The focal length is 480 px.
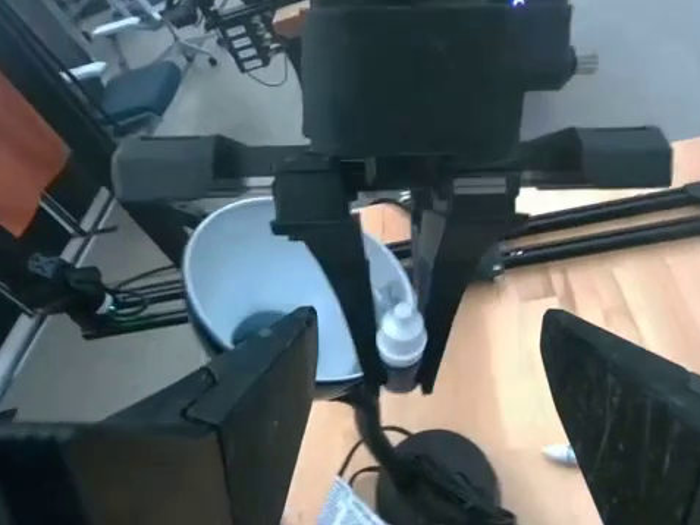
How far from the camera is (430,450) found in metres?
0.48

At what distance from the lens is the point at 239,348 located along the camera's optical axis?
8.7 centimetres

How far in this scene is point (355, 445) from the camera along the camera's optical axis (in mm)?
563

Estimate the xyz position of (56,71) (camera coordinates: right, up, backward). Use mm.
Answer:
(-310, 204, -525)

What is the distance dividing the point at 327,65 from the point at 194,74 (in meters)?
4.13

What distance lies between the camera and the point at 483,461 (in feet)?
1.55

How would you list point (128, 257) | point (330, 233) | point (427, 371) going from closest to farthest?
point (330, 233) → point (427, 371) → point (128, 257)

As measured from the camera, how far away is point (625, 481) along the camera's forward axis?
0.07 metres

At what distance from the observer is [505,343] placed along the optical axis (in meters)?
0.58

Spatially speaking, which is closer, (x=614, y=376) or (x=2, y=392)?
(x=614, y=376)

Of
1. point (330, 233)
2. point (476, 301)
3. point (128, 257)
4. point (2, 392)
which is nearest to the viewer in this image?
point (330, 233)

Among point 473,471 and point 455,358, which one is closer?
point 473,471

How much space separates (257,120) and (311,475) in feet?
8.76

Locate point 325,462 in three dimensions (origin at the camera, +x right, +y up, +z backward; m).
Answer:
(-0.028, -0.236, -0.564)

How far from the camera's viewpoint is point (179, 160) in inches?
5.87

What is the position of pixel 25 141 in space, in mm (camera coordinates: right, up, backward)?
(-1611, 605, -2480)

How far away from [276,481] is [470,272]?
0.352 ft

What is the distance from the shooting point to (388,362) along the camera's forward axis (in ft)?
0.57

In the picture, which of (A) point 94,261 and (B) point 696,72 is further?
(A) point 94,261

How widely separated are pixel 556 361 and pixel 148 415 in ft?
0.25

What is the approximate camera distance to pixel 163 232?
0.65 m

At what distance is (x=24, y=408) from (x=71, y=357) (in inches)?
10.64

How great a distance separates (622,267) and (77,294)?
836 mm
